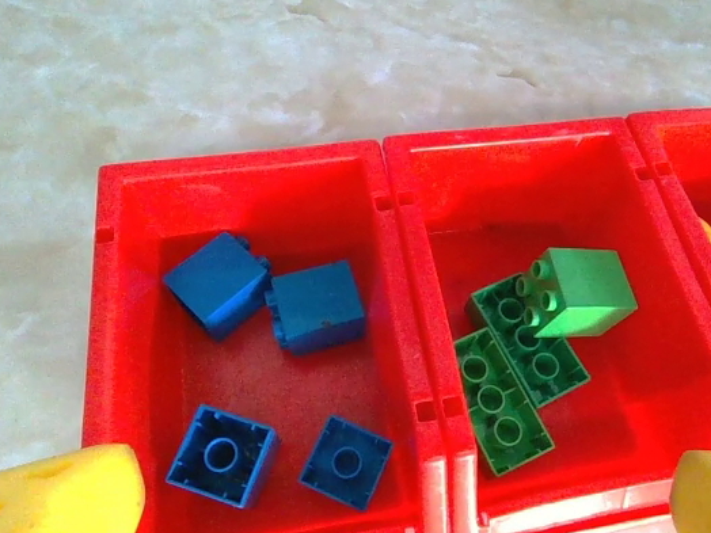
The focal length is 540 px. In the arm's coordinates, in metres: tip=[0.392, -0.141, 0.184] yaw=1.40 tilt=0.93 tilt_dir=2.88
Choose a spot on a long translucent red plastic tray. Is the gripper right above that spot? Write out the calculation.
Long translucent red plastic tray: pixel (414, 345)
Spot straight below the gripper: (360, 522)
Offset right in the image ≈ 0.014 m
Offset up in the image ≈ 0.058 m
Image right, in the arm's axes = (cos(yaw), sin(yaw)) = (cos(1.40), sin(1.40)) = (0.170, 0.985)
Image up, in the arm's axes = (-sin(yaw), cos(yaw)) = (-0.985, 0.170)
Move = offset right · image right + offset up · image up = 0.014 · (0.170, 0.985) + 0.058 · (-0.985, 0.170) = (-0.055, 0.024) m
Goal = tip + move = (0.392, -0.141) + (-0.055, 0.024) = (0.337, -0.117) m
Length of the move = √((-0.055)² + 0.024²) = 0.060 m
Lined up (within 0.02 m)? 0.060 ≥ 0.02, so no
